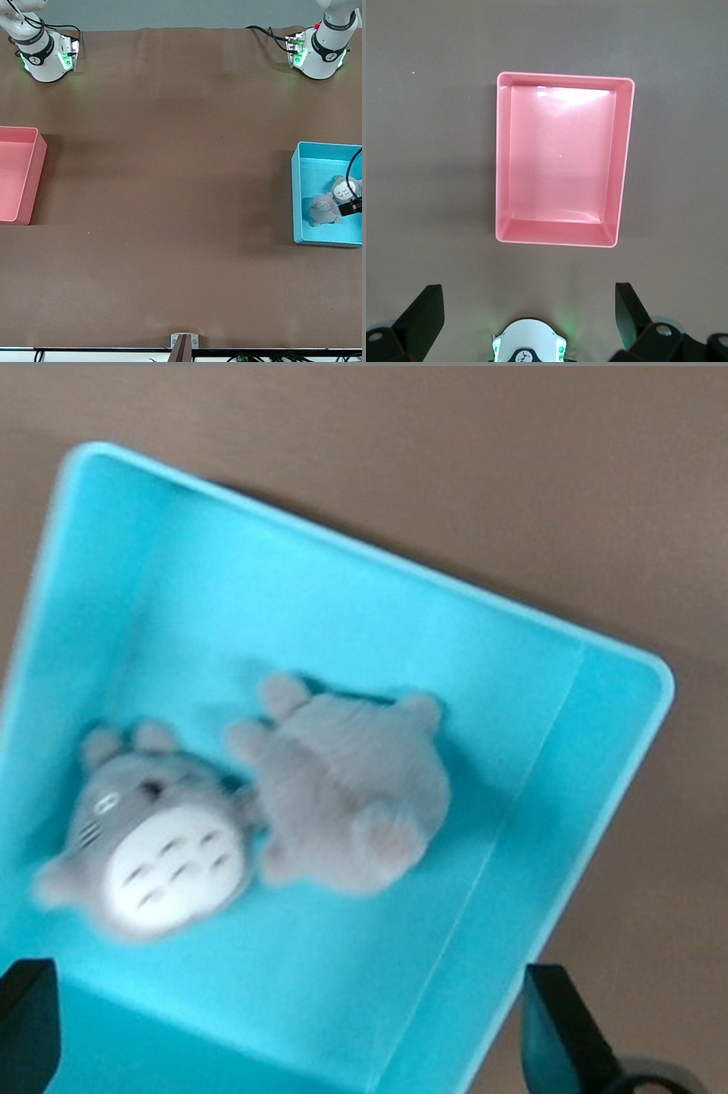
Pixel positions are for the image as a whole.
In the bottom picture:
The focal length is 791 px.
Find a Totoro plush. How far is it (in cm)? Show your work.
Position in the image: (145, 855)
Opposite edges: (122, 937), (184, 753)
Span in pixels = √((184 − 122)² + (937 − 753)²) = 194 px
True span ≈ 9.4 cm
Distance from the camera = focal length × true span ÷ span in pixels = 791 × 9.4 ÷ 194 = 38.3 cm
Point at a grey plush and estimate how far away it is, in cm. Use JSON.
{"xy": [346, 796], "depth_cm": 35.0}
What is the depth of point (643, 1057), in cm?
44.7
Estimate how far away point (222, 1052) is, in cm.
46.3
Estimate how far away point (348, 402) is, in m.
0.371
